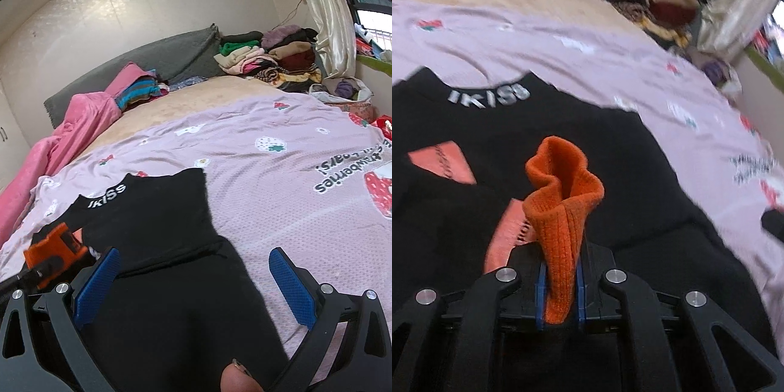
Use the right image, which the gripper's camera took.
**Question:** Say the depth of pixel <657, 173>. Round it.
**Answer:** about 28 cm

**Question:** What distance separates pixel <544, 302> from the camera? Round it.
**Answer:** about 8 cm

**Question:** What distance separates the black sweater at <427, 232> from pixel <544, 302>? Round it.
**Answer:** about 11 cm

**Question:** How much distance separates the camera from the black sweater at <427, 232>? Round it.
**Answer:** about 14 cm

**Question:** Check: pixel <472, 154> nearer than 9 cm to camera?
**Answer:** no

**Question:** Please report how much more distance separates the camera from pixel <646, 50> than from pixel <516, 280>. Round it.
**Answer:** about 54 cm

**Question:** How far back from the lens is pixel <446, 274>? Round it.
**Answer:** about 13 cm

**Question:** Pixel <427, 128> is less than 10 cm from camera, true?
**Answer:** no

